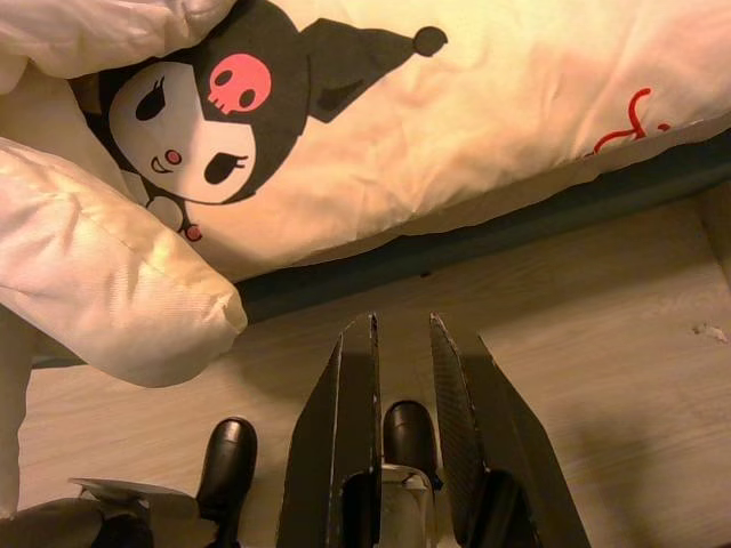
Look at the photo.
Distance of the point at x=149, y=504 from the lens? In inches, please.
16.9 inches
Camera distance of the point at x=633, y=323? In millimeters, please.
720 millimeters
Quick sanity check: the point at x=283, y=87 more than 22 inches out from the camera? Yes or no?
No
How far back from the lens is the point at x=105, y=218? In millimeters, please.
177 millimeters
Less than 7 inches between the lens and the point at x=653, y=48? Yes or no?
No
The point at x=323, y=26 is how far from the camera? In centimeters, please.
28.7 centimeters
